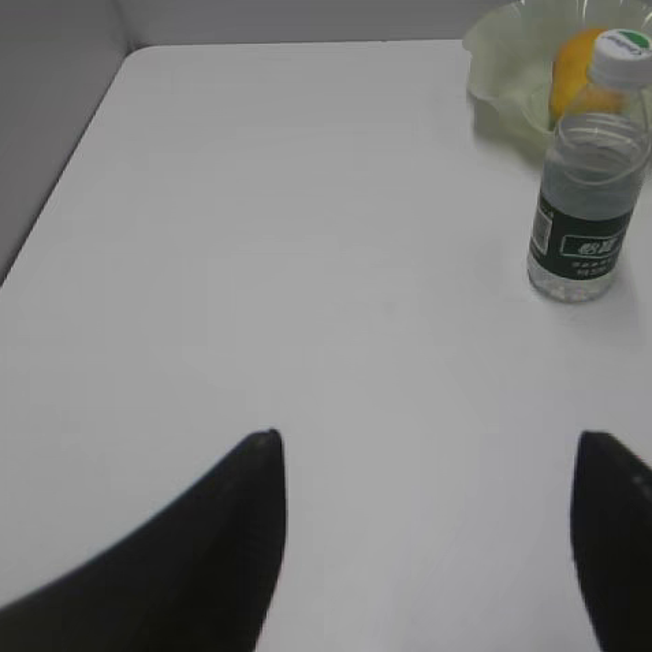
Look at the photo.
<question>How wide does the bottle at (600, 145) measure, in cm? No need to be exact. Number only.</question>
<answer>5</answer>
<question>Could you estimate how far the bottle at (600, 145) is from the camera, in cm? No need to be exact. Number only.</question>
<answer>36</answer>
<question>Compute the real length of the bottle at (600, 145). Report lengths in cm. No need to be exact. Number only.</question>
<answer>17</answer>
